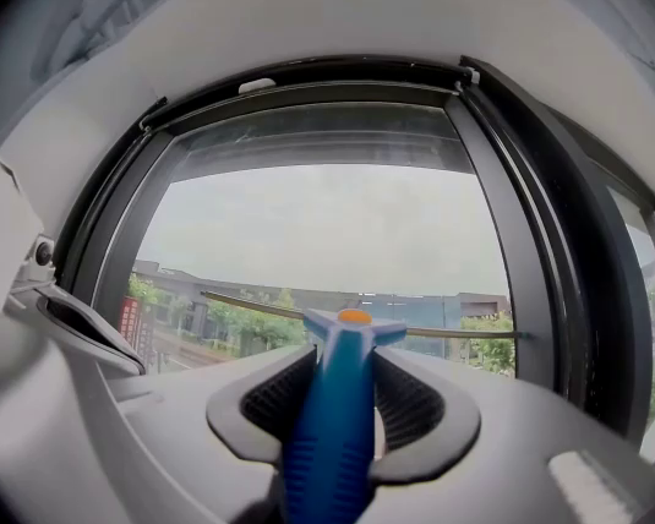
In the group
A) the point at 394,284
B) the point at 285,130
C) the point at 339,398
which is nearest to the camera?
the point at 339,398

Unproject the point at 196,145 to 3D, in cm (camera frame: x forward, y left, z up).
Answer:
(40.4, 36.5, 31.4)

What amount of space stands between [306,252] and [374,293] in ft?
0.33

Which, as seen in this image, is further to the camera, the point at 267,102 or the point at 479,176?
the point at 267,102

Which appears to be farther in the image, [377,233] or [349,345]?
[377,233]

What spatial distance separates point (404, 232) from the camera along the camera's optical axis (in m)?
0.22

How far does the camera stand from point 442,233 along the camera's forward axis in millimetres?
210

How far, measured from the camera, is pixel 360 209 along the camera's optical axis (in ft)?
0.80

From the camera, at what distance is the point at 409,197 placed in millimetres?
237

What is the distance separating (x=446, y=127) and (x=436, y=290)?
33.7 cm

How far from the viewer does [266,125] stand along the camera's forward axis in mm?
364

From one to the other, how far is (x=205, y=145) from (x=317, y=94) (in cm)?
31.2

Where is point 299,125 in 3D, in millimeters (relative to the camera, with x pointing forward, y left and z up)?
(344, 66, 292)

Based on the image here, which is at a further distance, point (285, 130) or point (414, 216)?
point (285, 130)

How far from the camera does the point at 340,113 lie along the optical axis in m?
0.33

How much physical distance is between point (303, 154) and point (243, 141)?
177 mm

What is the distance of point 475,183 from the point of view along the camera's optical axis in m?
0.22

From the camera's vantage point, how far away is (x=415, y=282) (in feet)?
0.65

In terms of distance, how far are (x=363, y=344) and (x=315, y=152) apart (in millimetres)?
330

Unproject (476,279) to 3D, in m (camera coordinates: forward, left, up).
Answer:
(0.180, -0.178, -0.022)

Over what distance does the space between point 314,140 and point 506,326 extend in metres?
0.43

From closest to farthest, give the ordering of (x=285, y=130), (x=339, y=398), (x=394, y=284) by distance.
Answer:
(x=339, y=398) < (x=394, y=284) < (x=285, y=130)

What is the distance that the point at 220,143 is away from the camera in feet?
1.25
